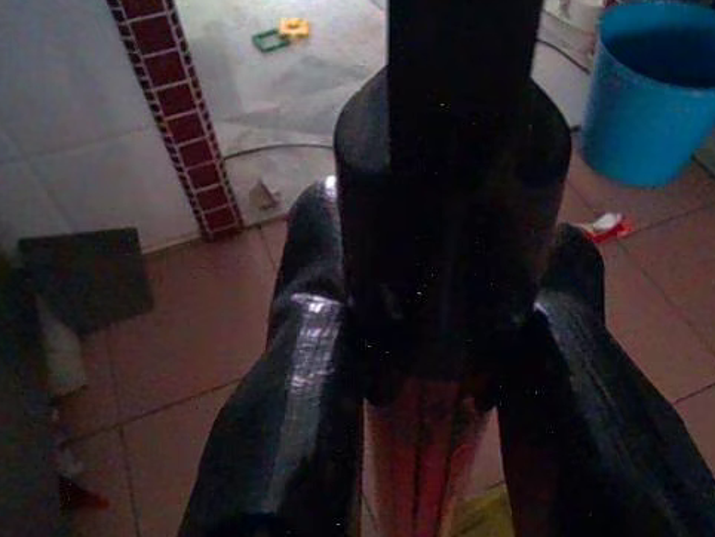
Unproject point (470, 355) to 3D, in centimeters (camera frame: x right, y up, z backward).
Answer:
(1.4, -1.1, -7.6)

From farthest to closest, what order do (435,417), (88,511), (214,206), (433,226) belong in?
1. (214,206)
2. (88,511)
3. (435,417)
4. (433,226)

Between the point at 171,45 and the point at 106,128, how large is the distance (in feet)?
0.49

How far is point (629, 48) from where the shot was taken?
102.9cm

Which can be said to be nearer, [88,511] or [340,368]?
[340,368]

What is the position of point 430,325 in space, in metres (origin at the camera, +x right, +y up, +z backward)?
(0.009, -0.007, -0.071)

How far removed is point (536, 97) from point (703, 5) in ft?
4.10

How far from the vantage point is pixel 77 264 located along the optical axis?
0.90 meters

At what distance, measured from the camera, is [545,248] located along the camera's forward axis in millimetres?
68

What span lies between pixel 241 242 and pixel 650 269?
662 millimetres

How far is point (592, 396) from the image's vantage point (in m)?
0.06

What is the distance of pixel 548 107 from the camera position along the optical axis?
2.47 inches

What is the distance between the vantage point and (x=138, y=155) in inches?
33.47

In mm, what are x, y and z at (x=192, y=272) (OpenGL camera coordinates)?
(-259, -5, -968)

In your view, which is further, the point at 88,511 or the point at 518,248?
the point at 88,511

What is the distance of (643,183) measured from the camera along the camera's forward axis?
1.04 meters

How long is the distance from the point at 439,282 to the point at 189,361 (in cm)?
86.4

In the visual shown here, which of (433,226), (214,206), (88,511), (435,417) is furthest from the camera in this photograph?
(214,206)

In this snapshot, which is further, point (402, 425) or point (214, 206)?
point (214, 206)

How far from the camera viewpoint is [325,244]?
0.293 feet

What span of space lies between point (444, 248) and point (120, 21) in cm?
75.4

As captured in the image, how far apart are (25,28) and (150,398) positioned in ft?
1.60

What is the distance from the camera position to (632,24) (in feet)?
3.29
